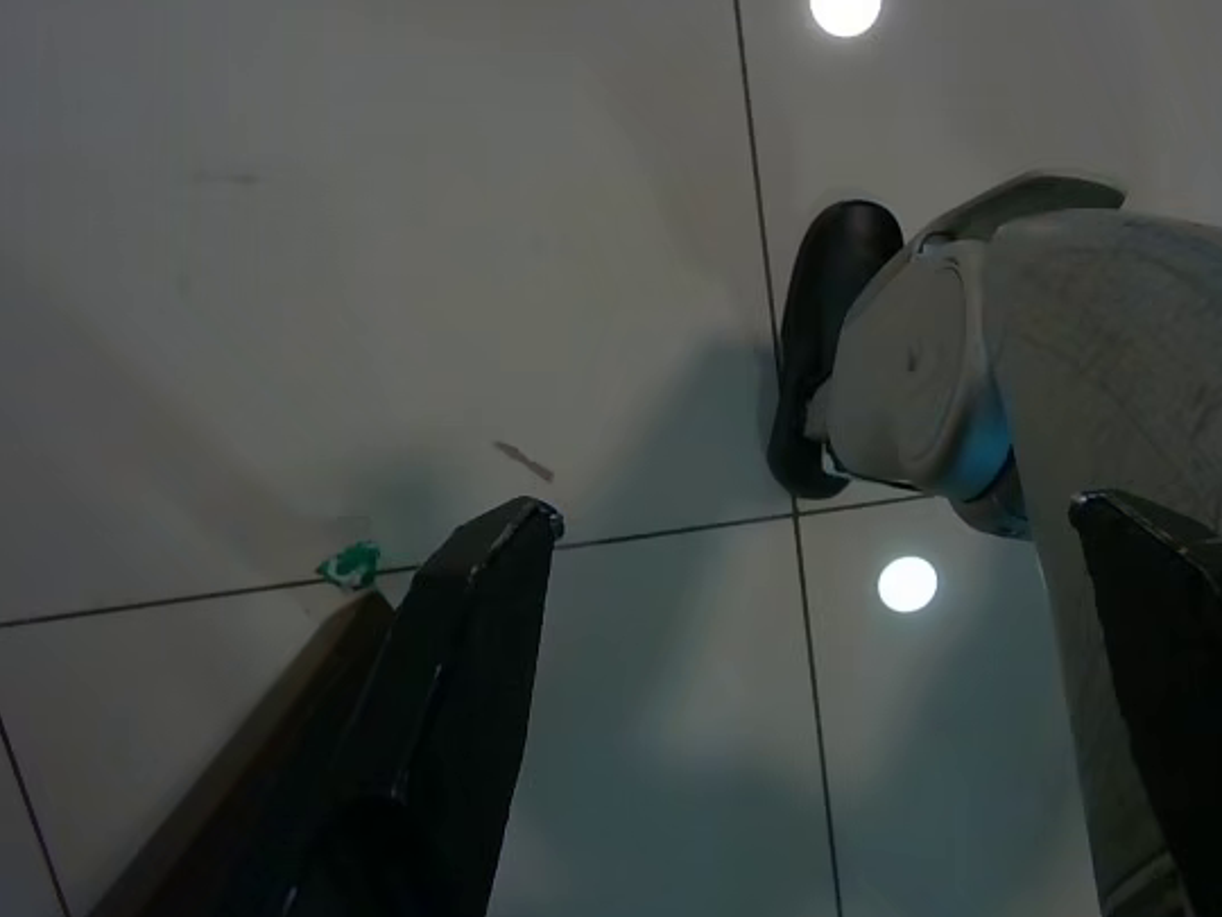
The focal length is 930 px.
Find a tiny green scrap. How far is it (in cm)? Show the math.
Pixel: (351, 567)
Edges: (317, 566), (376, 566)
Size in the image = 376 - 317 = 59 px
Physical size ≈ 3.8 cm
Distance = focal length * physical size / size in the image = 930 * 3.8 / 59 = 59.9 cm
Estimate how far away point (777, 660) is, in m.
0.639
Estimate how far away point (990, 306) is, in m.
0.226
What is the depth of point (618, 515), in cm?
61.3
